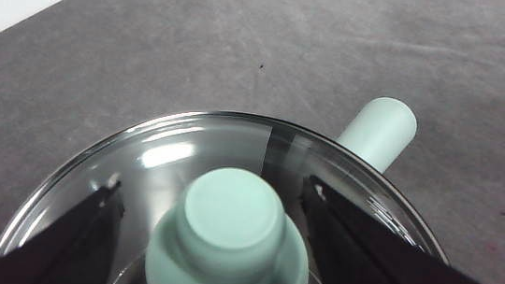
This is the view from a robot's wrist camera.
Tell me the sideways offset of the lid at (188, 173) relative to the end effector.
left 0.5 inches

How far forward until the jaws are level with the lid at (188, 173)?
approximately 2.8 inches

